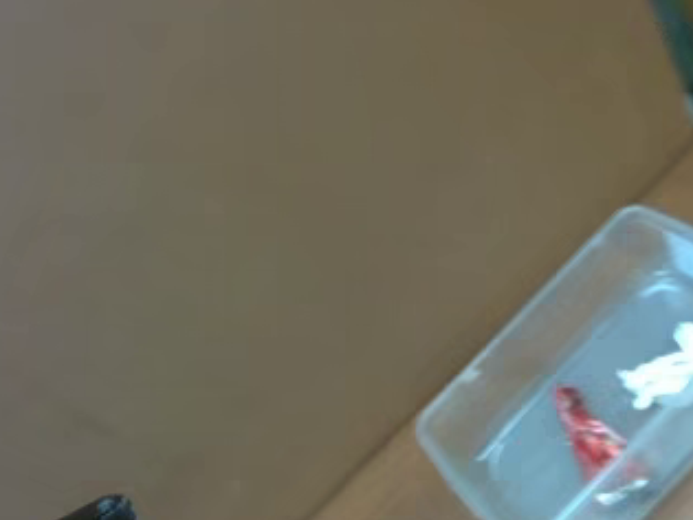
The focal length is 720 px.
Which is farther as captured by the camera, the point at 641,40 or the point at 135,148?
the point at 641,40

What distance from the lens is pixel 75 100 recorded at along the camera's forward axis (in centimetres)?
54.6

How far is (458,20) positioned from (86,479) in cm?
53.1

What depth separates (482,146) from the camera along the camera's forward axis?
27.78 inches

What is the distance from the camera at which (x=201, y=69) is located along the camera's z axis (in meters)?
0.57

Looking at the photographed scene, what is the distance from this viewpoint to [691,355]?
1.960 feet

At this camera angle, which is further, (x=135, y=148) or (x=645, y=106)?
(x=645, y=106)

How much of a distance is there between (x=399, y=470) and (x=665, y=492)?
309 mm

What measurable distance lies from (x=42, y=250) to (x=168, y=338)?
129 millimetres

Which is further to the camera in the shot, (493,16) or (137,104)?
(493,16)

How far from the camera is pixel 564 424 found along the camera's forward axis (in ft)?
2.19

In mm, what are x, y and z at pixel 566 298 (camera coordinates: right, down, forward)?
(224, 39, 698)

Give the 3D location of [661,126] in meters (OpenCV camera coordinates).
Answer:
(0.371, -0.159, 0.796)

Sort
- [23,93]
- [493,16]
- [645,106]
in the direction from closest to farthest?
[23,93], [493,16], [645,106]

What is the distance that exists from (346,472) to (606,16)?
575 mm

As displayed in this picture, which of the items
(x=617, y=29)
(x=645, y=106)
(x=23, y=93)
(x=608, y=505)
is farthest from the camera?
(x=645, y=106)

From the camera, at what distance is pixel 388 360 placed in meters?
0.78

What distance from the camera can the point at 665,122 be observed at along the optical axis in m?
0.79

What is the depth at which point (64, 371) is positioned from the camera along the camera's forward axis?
0.64 meters

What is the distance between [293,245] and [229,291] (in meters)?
0.07

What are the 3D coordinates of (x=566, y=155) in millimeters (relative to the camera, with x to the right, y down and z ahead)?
(241, -115, 754)

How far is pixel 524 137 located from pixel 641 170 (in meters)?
0.19

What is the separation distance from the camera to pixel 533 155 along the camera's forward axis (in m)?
0.73
